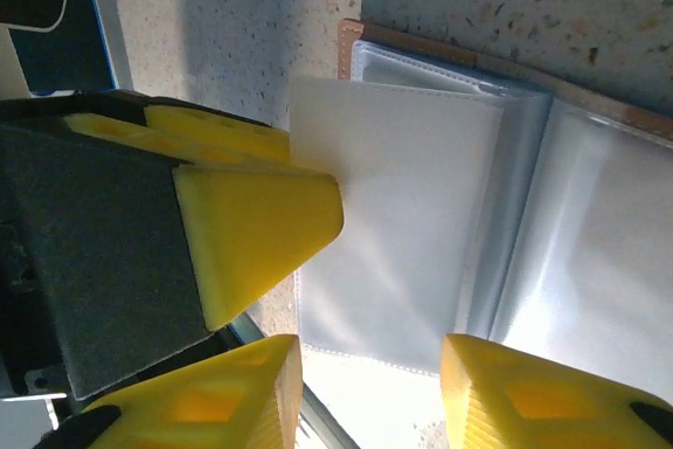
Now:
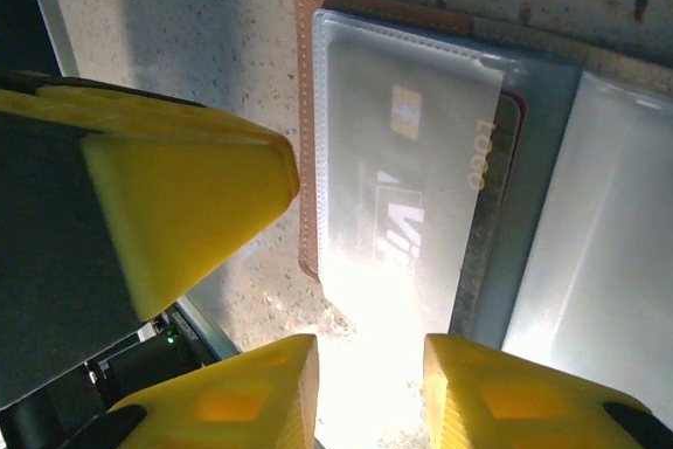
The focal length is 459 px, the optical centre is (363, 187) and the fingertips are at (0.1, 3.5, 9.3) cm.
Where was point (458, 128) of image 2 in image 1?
[462, 140]
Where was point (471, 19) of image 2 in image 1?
[475, 55]
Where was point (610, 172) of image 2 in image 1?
[572, 176]
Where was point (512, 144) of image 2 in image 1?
[503, 153]
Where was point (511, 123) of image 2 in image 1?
[501, 136]
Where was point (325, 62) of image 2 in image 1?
[360, 82]
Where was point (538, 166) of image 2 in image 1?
[521, 173]
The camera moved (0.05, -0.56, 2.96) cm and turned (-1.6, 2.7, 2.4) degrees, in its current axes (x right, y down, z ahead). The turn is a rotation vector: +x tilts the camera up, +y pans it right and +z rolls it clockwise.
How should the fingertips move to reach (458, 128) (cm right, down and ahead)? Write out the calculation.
In image 1: (462, 140)
Lens distortion: small
Corrected for the turn = (462, 140) rotated by (1.6, -2.7, -2.4) degrees = (438, 124)
Shift in x = 438 - 458 = -20 px
Pixels from centre = 438 - 363 = 75 px
Depth = (focal length × move right - pixels from centre × move ahead) / shift = (459 × 0.05 - 75 × 2.96) / (-20) = (22.95 - 222) / (-20) = -199.05 / (-20) = 10.0 cm
Right of the camera = (x - centre x) × depth / focal length = (458 - 363) × 10.0 / 459 = 2.1 cm
Down from the camera = (y - centre y) × depth / focal length = (128 - 187) × 10.0 / 459 = -1.3 cm
From the fingertips = (right, down, depth) - fingertips = (2.1, -1.3, 10.0) - (0.1, 3.5, 9.3) = (2.0, -4.8, 0.7) cm
Between the fingers? no
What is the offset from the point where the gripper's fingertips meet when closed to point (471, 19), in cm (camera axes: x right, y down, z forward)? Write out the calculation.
In image 1: (475, 55)
Lens distortion: small
Corrected for the turn = (475, 55) rotated by (1.6, -2.7, -2.4) degrees = (447, 38)
Shift in x = 447 - 471 = -24 px
Pixels from centre = 447 - 363 = 84 px
Depth = (focal length × move right - pixels from centre × move ahead) / shift = (459 × 0.05 - 84 × 2.96) / (-24) = (22.95 - 248.64) / (-24) = -225.69 / (-24) = 9.4 cm
Right of the camera = (x - centre x) × depth / focal length = (471 - 363) × 9.4 / 459 = 2.2 cm
Down from the camera = (y - centre y) × depth / focal length = (19 - 187) × 9.4 / 459 = -3.4 cm
From the fingertips = (right, down, depth) - fingertips = (2.2, -3.4, 9.4) - (0.1, 3.5, 9.3) = (2.1, -6.9, 0.1) cm
Between the fingers? no
